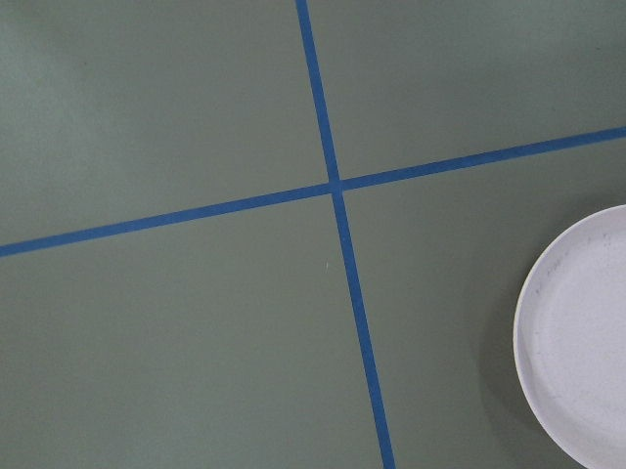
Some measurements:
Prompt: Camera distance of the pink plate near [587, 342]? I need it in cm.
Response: The depth is 39.1 centimeters.

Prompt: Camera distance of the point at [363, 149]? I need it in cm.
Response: The depth is 41.2 centimeters.

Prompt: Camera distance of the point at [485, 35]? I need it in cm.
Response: The depth is 41.6 centimeters.

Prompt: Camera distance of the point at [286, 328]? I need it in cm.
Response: The depth is 40.2 centimeters.

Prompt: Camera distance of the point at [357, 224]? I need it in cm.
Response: The depth is 40.7 centimeters.

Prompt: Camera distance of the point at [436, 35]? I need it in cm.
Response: The depth is 41.8 centimeters.

